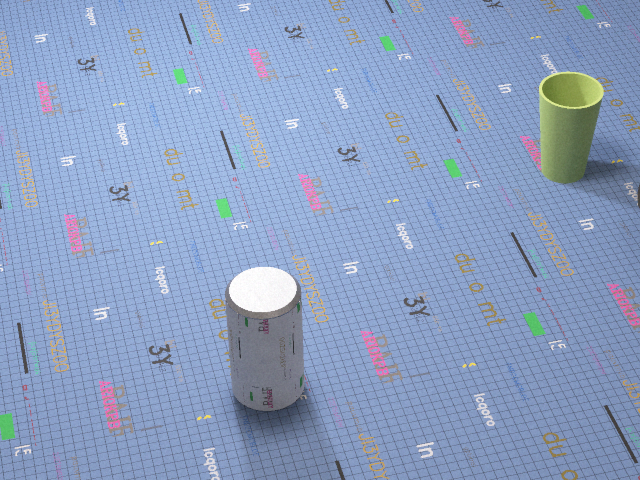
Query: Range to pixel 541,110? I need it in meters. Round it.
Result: 1.6
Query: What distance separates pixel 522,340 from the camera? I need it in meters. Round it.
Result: 1.5
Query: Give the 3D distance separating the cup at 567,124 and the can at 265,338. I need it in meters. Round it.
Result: 0.4
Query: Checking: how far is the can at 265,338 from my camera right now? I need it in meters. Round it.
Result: 1.3
